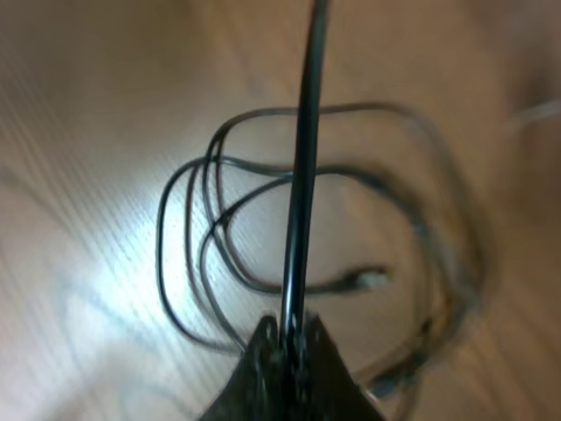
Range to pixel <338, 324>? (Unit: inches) 10 in.
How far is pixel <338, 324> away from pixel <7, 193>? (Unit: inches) Straight line: 11 in.
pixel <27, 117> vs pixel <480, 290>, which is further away Pixel <27, 117> is the more distant one.
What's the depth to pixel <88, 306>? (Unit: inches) Its depth is about 12 in.
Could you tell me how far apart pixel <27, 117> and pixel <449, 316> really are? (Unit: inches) Estimated: 14 in.
